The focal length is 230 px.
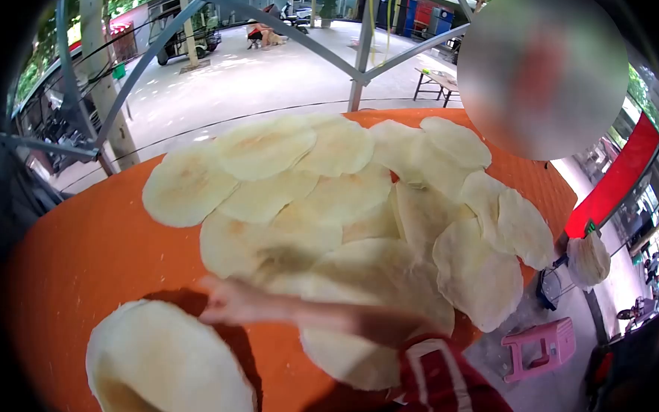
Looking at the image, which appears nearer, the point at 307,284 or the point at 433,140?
the point at 307,284

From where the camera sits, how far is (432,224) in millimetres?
650

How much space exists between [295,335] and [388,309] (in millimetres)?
253

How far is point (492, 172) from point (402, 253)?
27.90 inches

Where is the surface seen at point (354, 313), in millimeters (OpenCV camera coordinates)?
(31, 137, 267)

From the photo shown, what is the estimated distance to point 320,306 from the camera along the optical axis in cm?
26.9

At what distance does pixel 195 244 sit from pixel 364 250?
1.435 ft

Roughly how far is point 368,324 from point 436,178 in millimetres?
656

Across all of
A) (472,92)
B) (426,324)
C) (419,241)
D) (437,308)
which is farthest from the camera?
(472,92)

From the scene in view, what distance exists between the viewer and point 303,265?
1.744 feet

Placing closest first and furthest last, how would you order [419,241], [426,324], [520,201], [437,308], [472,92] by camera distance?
[426,324] → [437,308] → [419,241] → [472,92] → [520,201]

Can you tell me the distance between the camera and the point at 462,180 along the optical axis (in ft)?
2.561

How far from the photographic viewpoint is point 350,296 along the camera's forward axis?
1.612 ft

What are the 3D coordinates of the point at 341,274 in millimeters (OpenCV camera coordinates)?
(28, 160, 525)

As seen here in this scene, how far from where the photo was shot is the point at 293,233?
0.575 m

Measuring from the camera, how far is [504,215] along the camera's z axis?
707mm

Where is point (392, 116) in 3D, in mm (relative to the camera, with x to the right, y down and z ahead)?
(299, -433, 1016)

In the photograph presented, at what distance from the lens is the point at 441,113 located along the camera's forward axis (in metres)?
1.145

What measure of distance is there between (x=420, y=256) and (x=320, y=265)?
27.2 cm

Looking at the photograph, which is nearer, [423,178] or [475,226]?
[475,226]

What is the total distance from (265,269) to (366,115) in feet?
2.616

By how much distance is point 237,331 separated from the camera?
41.8 cm

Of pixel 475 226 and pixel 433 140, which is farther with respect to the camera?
pixel 433 140
